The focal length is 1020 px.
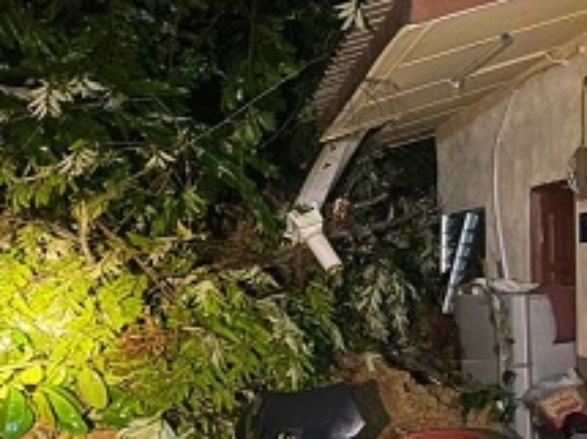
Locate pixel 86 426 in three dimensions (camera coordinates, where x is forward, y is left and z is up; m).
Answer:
(4.80, 0.96, -0.96)

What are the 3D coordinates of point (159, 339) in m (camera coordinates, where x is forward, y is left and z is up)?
(5.49, 0.71, -0.64)

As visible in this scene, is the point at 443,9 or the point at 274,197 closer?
the point at 443,9

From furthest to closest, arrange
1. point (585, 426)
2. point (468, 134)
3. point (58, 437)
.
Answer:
point (468, 134), point (585, 426), point (58, 437)

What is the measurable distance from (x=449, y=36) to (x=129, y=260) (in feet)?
7.66

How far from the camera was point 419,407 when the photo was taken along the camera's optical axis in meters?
8.03

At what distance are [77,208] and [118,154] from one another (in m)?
0.58

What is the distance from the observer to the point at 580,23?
726cm

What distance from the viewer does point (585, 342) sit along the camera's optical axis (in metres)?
8.06

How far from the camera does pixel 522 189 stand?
9.39m

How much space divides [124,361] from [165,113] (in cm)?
215

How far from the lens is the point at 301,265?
29.2 feet

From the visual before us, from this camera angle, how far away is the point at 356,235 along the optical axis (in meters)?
10.7

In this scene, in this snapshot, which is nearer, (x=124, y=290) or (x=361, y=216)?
(x=124, y=290)

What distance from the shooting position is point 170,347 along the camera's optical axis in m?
5.45

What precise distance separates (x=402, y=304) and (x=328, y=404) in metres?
5.43

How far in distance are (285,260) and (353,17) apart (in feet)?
9.64

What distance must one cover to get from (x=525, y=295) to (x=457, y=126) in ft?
11.5

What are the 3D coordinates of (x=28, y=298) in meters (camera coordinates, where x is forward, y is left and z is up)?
(5.18, 1.31, -0.39)

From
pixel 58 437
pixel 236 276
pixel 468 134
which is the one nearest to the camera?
pixel 58 437

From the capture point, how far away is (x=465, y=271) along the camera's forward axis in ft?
37.5

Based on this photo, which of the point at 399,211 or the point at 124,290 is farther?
the point at 399,211

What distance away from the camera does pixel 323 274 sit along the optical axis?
8.93m
